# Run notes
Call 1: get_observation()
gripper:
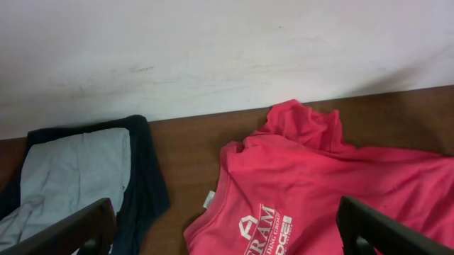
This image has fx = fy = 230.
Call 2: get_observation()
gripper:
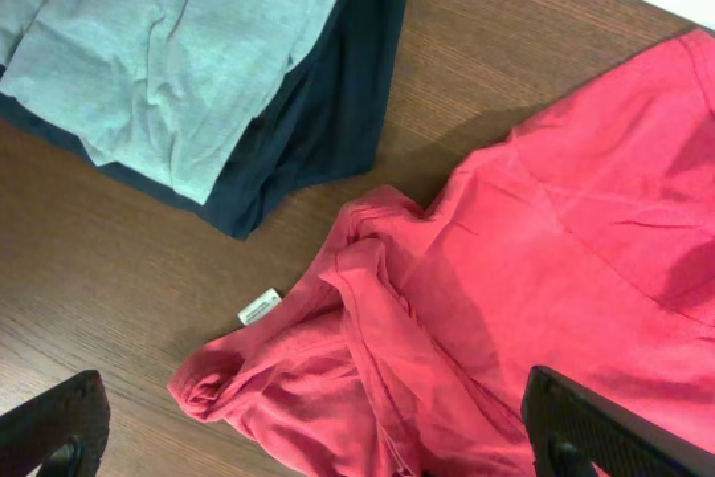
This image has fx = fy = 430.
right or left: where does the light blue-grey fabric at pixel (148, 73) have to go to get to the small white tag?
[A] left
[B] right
B
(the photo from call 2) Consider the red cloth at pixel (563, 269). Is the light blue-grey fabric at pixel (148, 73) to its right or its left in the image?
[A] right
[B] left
B
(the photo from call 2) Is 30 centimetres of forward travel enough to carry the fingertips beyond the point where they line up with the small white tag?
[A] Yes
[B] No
A
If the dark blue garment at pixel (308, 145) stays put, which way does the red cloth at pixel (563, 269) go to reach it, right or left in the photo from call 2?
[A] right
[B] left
B
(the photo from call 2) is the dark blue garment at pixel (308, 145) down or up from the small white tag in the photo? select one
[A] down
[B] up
B
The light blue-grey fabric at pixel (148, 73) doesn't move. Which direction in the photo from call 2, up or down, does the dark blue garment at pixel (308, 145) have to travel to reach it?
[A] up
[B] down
A
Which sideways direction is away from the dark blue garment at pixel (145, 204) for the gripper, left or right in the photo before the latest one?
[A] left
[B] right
B
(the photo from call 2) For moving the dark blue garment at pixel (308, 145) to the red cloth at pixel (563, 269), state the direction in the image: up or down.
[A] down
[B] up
A
